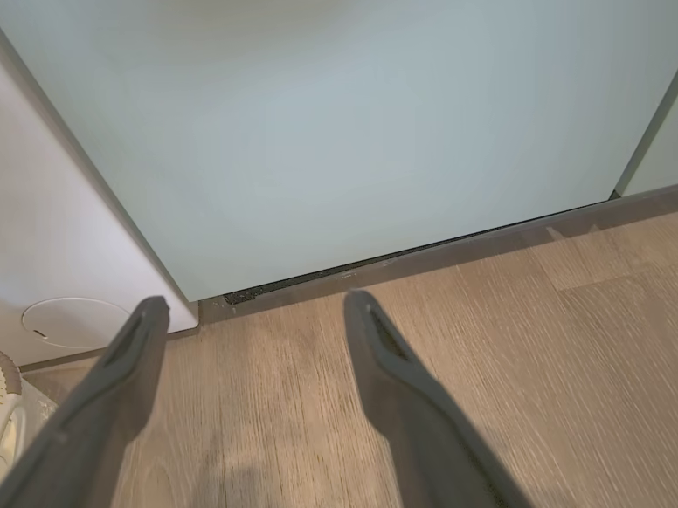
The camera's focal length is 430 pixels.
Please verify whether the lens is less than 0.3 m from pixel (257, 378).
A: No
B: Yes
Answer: A: No
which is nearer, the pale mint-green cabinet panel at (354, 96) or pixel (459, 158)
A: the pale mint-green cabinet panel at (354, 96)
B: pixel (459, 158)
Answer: A: the pale mint-green cabinet panel at (354, 96)
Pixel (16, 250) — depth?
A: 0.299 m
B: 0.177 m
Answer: A: 0.299 m
